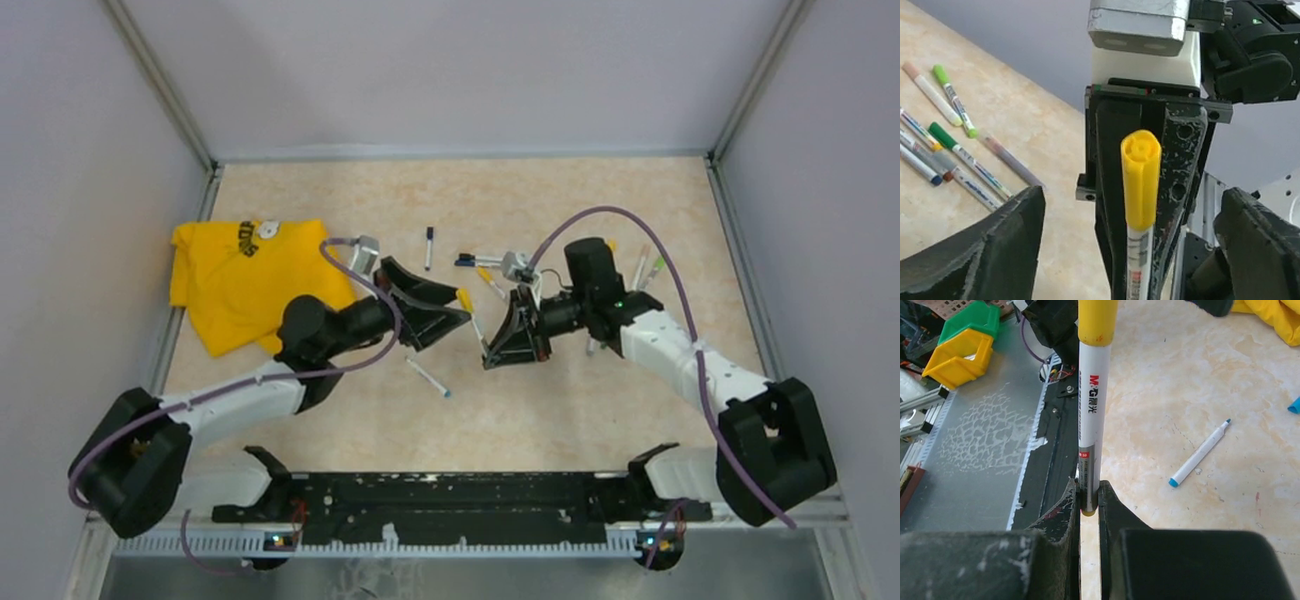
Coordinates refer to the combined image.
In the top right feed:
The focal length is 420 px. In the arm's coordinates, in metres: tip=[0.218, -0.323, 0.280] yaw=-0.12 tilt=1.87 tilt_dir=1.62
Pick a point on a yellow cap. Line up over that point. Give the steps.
Yellow cap: at (1141, 162)
Where the gripper would land: (1128, 206)
Gap right in the picture ≈ -0.009 m, after correcting for the viewing angle (in raw pixels, the point is right of the landing spot)
Gap up in the picture ≈ -0.011 m, after correcting for the viewing angle (in raw pixels, the point is above the landing spot)
Picture right, in the arm's axes = (cos(yaw), sin(yaw)) = (cos(-0.12), sin(-0.12)) = (0.993, -0.120)
Picture up, in the arm's axes = (-sin(yaw), cos(yaw)) = (0.120, 0.993)
Move = gap right × picture right + gap up × picture up = -0.009 × (0.993, -0.120) + (-0.011) × (0.120, 0.993) = (-0.010, -0.010) m
New position = tip + move = (0.218, -0.323) + (-0.010, -0.010) = (0.208, -0.333) m
Distance to move = √((-0.010)² + (-0.010)²) = 0.014 m
Lined up already (within 0.02 m)? 0.014 < 0.02, so yes
